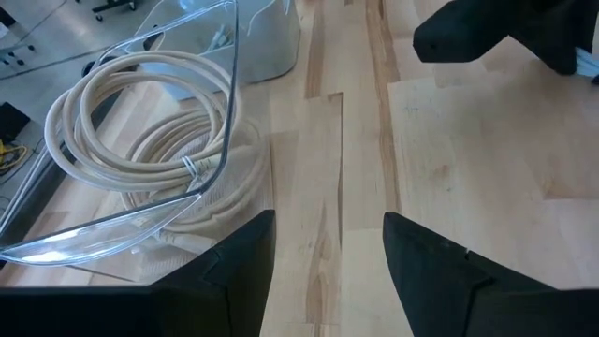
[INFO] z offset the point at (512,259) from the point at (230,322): 114mm.
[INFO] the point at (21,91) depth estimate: 3070mm.
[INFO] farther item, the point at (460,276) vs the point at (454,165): The point at (454,165).
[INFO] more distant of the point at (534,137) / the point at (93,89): The point at (93,89).
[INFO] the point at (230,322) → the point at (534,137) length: 244mm.
